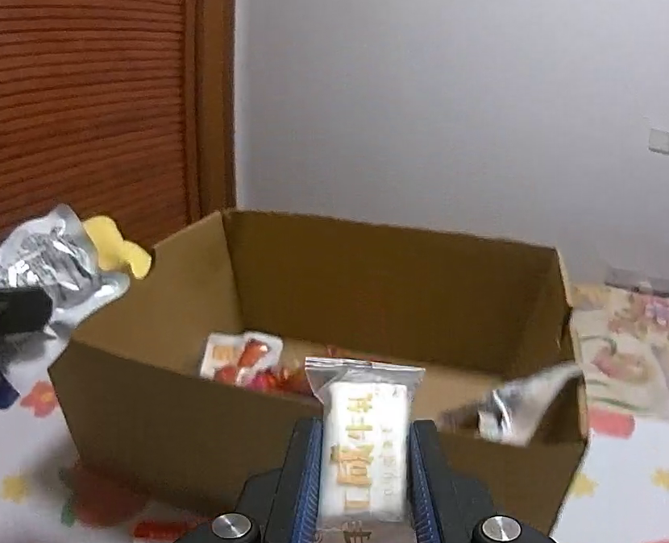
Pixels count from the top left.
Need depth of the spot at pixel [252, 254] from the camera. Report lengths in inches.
18.3 in
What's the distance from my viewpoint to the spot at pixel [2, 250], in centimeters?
18.7 cm
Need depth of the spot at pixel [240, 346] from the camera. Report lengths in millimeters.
426 mm
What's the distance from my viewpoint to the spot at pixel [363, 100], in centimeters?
208.7 cm
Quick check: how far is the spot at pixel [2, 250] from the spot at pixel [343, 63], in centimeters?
208.9 cm
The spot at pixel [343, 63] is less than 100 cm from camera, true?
No
